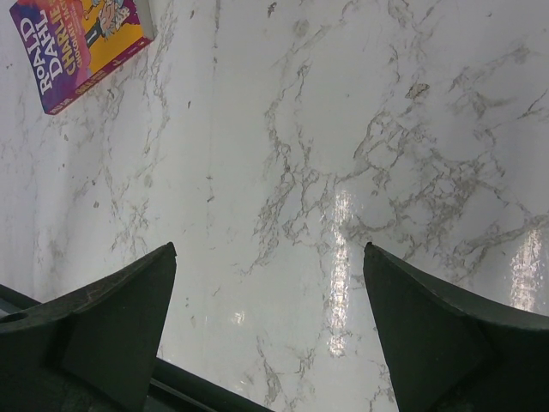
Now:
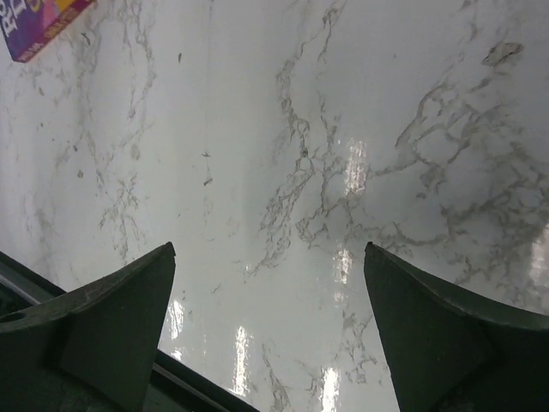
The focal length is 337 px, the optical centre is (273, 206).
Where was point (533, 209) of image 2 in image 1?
[450, 194]
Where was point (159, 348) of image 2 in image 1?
[160, 354]
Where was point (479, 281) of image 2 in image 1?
[421, 252]
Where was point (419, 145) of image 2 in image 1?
[370, 156]
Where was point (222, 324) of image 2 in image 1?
[221, 323]
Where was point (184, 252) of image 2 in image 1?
[189, 262]
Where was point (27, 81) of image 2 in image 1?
[54, 130]
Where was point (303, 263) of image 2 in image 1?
[289, 258]
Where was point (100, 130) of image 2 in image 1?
[118, 165]
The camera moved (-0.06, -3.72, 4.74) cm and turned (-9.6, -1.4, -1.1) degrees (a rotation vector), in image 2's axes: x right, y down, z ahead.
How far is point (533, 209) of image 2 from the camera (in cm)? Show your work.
In image 1: (450, 194)
Lens distortion: small
Corrected for the turn = (450, 194) rotated by (9.6, 1.4, 1.1) degrees = (465, 140)
Disparity in y = 140 − 209 = -69 px
Pixels from centre = 140 − 206 = -66 px
Depth = (focal length × move down − pixels from centre × move ahead) / disparity = (337 × (-3.72) − (-66) × 4.74) / (-69) = (-1253.64 − (-312.84)) / (-69) = -940.8 / (-69) = 13.6 cm
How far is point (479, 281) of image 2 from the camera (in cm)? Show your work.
In image 1: (421, 252)
Lens distortion: small
Corrected for the turn = (421, 252) rotated by (9.6, 1.4, 1.1) degrees = (429, 198)
Disparity in y = 198 − 281 = -83 px
Pixels from centre = 198 − 206 = -8 px
Depth = (focal length × move down − pixels from centre × move ahead) / disparity = (337 × (-3.72) − (-8) × 4.74) / (-83) = (-1253.64 − (-37.92)) / (-83) = -1215.72 / (-83) = 14.6 cm
